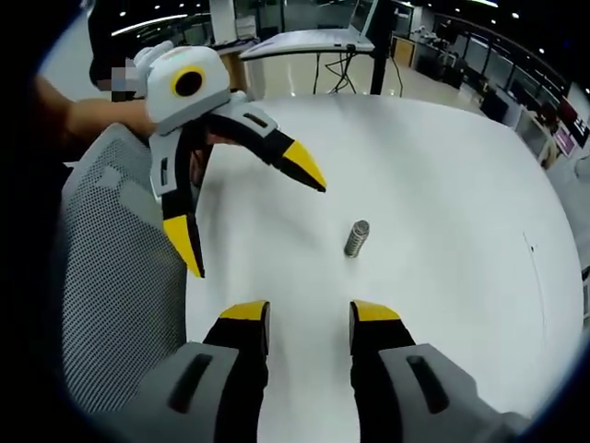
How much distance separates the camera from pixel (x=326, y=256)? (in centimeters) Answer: 20.6 centimeters.
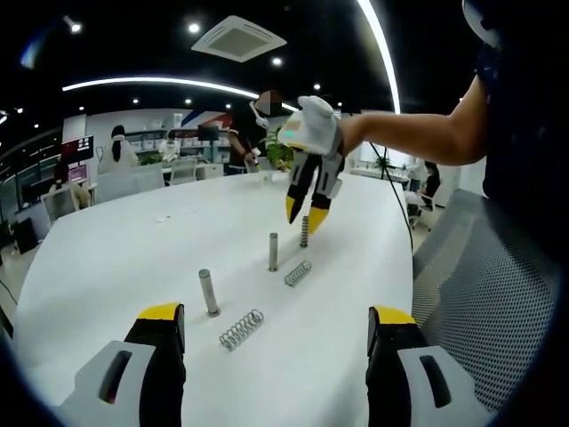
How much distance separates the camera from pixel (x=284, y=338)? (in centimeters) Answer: 16.1 centimeters.
